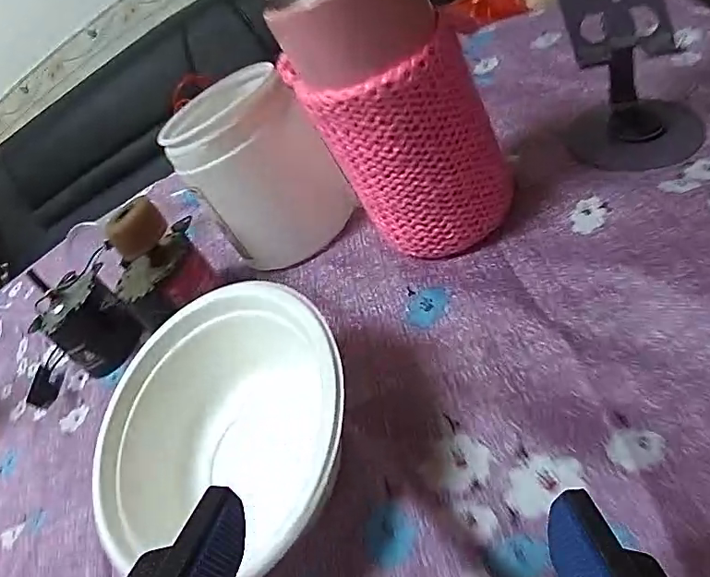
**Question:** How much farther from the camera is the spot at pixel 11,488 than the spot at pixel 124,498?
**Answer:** 116 mm.

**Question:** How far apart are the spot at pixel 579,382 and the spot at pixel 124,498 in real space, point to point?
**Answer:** 195 mm.

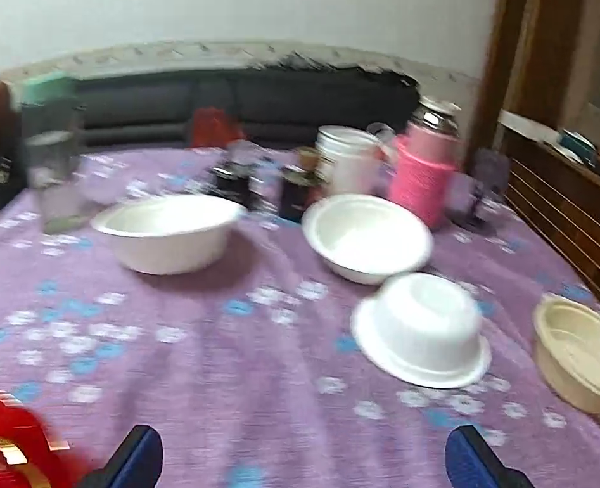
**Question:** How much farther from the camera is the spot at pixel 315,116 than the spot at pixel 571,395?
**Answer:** 1262 mm.

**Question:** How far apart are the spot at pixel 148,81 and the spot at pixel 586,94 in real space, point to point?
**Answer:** 1740 mm.

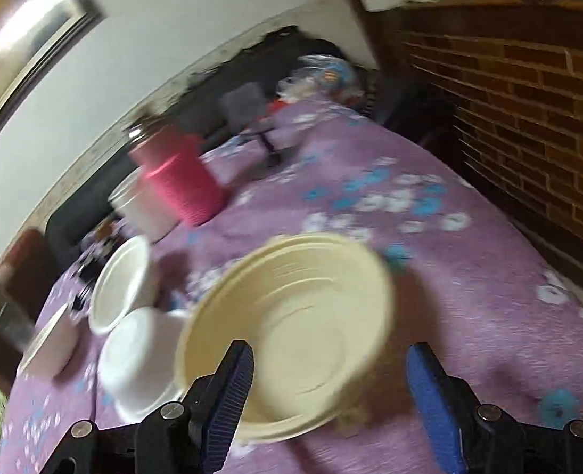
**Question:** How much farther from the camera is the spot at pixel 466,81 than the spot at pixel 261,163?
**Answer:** 312 mm.

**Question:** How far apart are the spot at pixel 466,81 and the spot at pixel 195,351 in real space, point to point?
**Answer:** 998 mm.

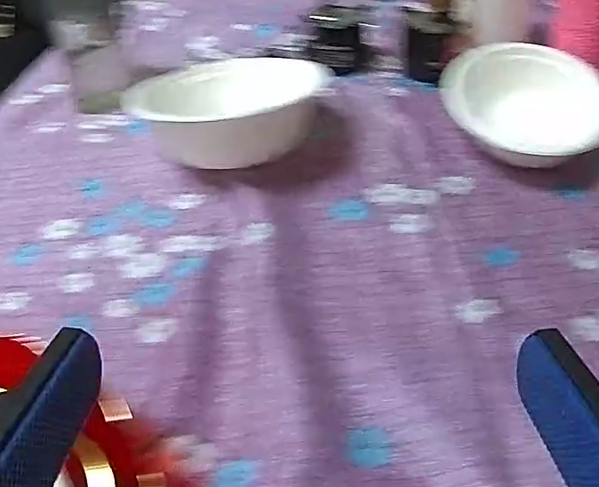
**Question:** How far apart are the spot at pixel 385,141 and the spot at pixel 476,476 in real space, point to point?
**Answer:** 272 mm.

